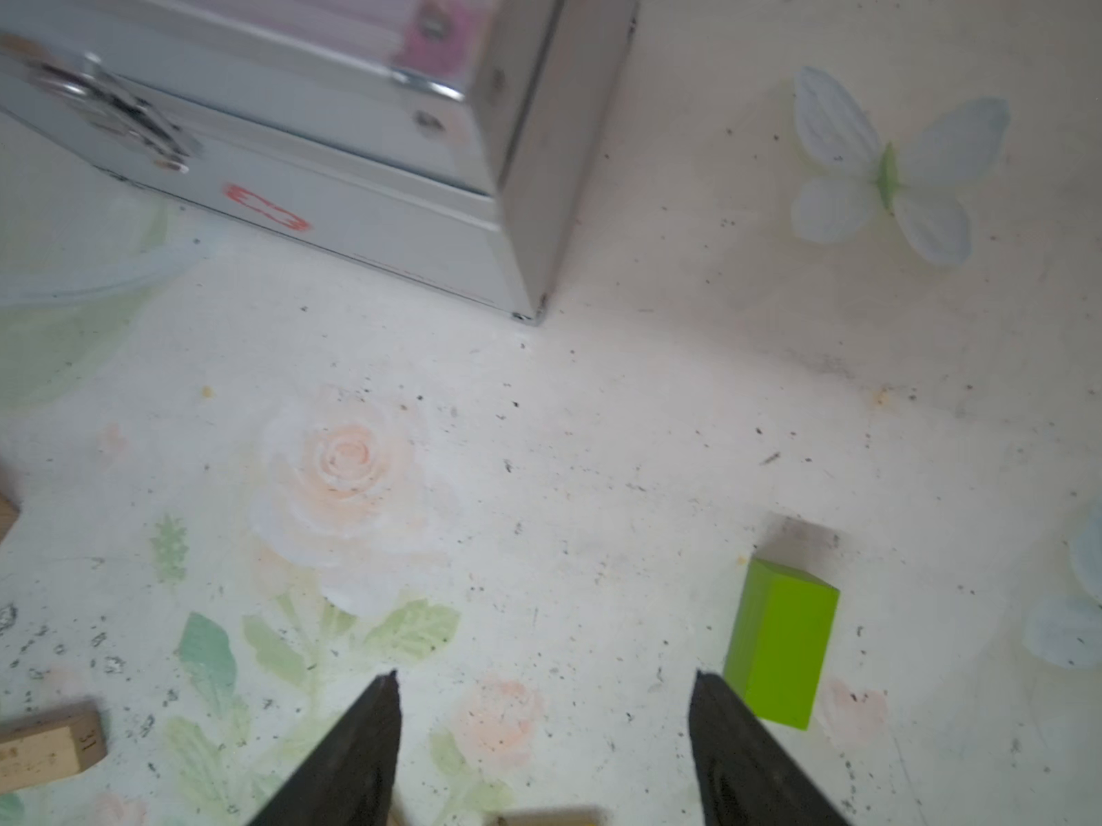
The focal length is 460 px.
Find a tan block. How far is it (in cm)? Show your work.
Location: (46, 752)
Edges: (18, 730), (33, 785)
Apparent size = sqrt((33 - 18)**2 + (785 - 730)**2) = 57 px
Physical size ~ 2.8 cm
Distance from the camera = focal length * physical size / apparent size = 460 * 2.8 / 57 = 22.6 cm
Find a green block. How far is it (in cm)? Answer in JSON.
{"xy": [786, 612], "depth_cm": 20.4}
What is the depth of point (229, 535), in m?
0.25
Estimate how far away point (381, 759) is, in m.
0.08
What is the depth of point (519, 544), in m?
0.24
